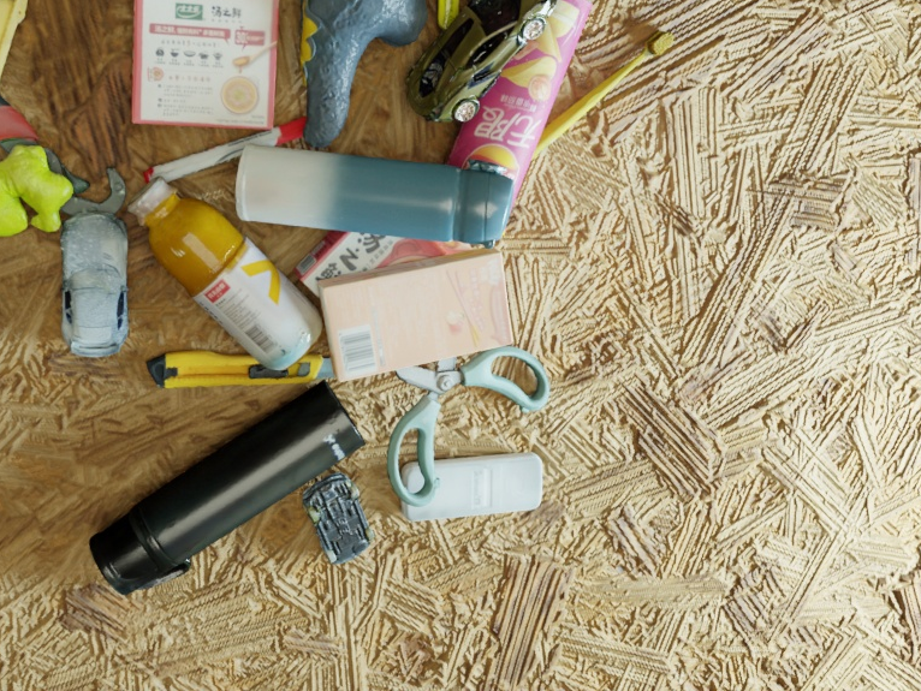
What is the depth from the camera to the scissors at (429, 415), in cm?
99.8
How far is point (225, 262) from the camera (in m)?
0.880
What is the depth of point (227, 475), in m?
0.928
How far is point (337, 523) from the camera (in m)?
0.975
